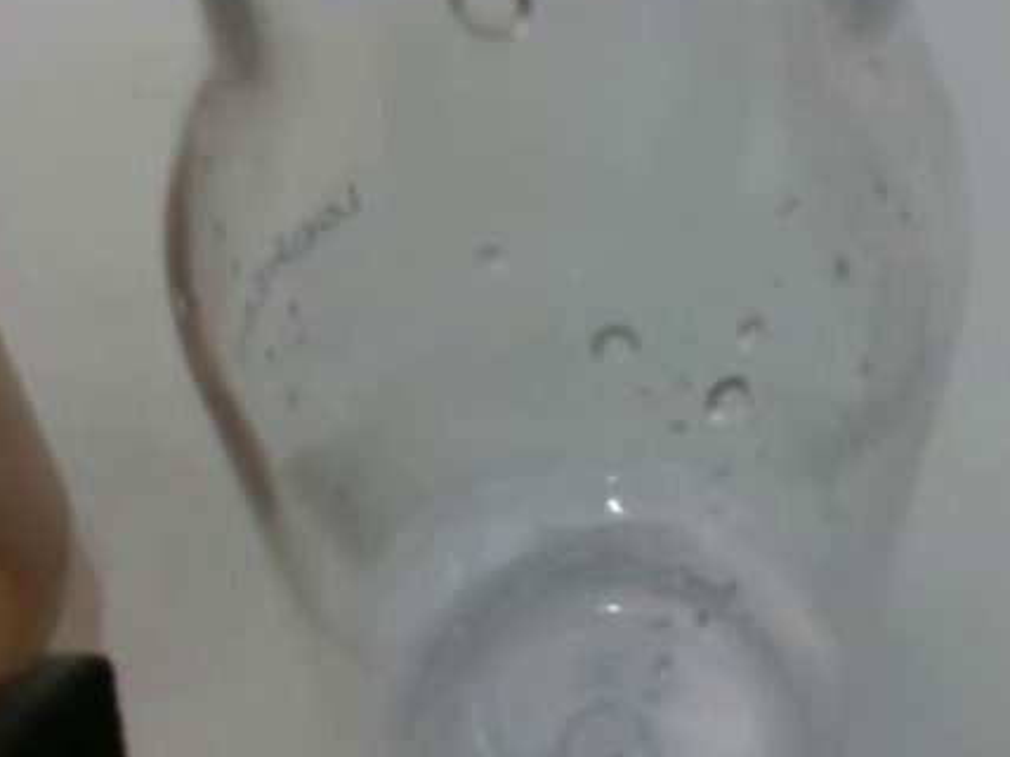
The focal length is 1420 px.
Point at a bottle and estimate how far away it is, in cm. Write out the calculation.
Location: (567, 203)
Opposite edges: (185, 344), (949, 344)
Size in pixels = 949 - 185 = 764 px
Physical size ≈ 13.3 cm
Distance = focal length · physical size / size in pixels = 1420 · 13.3 / 764 = 24.7 cm
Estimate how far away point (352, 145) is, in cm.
28.4
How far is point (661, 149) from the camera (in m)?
0.281
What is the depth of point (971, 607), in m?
0.210
